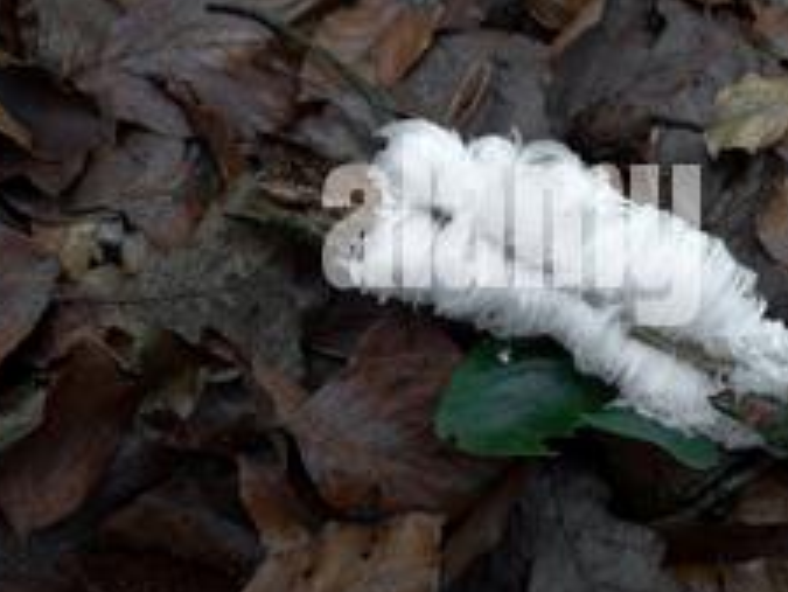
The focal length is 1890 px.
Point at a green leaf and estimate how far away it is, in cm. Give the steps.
Location: (541, 408)
Edge pixels: (446, 387), (716, 450)
Apparent size = sqrt((716 - 446)^2 + (450 - 387)^2) = 277 px
Actual size: about 6.4 cm
Depth = focal length * actual size / apparent size = 1890 * 6.4 / 277 = 43.7 cm
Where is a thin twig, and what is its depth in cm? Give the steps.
Location: (316, 54)
Edge pixels: (208, 5), (411, 113)
Apparent size = sqrt((411 - 208)^2 + (113 - 5)^2) = 230 px
Actual size: about 5.8 cm
Depth = focal length * actual size / apparent size = 1890 * 5.8 / 230 = 47.7 cm
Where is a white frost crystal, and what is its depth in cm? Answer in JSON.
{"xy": [579, 281], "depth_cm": 44.3}
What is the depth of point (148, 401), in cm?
45.6
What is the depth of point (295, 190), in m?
0.466
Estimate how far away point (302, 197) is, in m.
0.464
